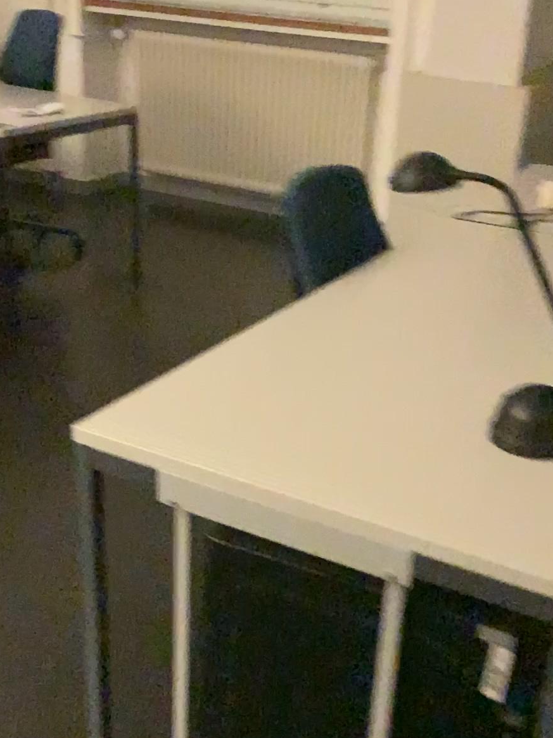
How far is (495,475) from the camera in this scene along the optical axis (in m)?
1.45

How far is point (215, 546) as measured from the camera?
59.3 inches

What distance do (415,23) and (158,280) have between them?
1.57 meters

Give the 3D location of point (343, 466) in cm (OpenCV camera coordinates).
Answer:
(10, 14, 146)

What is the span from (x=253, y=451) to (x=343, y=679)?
0.37m

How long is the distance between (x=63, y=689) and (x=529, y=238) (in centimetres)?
166

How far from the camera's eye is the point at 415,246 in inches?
103

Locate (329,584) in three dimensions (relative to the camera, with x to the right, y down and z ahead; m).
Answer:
(0.08, 0.31, 1.44)

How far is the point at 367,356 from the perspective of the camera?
1838mm

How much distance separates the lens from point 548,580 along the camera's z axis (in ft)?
3.99

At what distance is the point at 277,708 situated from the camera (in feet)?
5.08

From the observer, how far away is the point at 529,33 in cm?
432

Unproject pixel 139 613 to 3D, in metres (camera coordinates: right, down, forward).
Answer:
(-0.31, 0.56, 2.27)

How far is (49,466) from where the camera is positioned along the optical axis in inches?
114

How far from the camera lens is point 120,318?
4.03 metres
